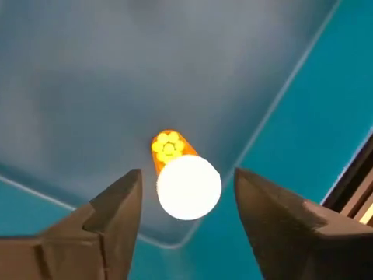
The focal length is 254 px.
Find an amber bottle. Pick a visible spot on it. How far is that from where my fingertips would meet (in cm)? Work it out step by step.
Where the fingertips would meet: at (194, 180), depth ≈ 10.9 cm
Amber bottle: at (182, 178), depth ≈ 10.6 cm
Ahead = object depth − fingertip depth = 10.6 − 10.9 = -0.3 cm
Right of the fingertips ≈ -0.5 cm
Down from the fingertips ≈ -0.1 cm
Straight-line distance = √(ahead² + right² + down²) = √((-0.3)² + (-0.5)² + (-0.1)²) = 0.6 cm
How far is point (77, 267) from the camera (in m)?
0.047
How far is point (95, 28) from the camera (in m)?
0.146
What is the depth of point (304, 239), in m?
0.061
